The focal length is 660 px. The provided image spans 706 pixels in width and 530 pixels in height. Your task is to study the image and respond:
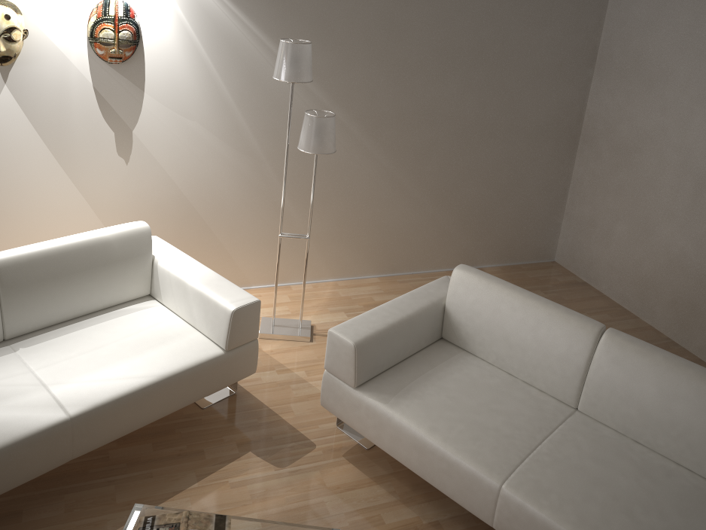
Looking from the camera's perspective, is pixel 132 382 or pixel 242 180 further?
pixel 242 180

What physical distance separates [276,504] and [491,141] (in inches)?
111

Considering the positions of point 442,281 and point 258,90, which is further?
point 258,90

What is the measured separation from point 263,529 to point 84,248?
4.87 ft

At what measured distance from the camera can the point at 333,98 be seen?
3.96m

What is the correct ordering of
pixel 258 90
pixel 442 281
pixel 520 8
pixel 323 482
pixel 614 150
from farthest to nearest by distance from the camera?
pixel 614 150
pixel 520 8
pixel 258 90
pixel 442 281
pixel 323 482

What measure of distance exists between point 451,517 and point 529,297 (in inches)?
37.4

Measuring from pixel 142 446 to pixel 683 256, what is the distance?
329 centimetres

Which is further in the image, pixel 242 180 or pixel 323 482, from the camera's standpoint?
pixel 242 180

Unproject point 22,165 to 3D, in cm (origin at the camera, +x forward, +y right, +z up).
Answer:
(346, -176, 53)

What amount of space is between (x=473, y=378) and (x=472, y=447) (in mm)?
434

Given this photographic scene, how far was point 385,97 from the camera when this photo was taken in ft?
13.4

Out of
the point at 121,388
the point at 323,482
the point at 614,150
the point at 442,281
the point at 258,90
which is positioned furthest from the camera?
the point at 614,150

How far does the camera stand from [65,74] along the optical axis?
3336 mm

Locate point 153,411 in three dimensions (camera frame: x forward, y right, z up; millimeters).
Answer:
(2790, -809, -582)

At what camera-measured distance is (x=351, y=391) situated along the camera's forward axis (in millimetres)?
2873

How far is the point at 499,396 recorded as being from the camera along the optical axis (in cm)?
288

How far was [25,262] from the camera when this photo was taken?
284 cm

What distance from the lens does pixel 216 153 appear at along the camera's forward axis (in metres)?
3.84

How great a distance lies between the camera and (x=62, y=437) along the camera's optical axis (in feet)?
8.22

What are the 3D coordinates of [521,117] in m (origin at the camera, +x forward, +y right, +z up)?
(4.56, 1.19, 1.04)

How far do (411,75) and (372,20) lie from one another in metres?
0.45

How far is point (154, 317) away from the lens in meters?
3.14
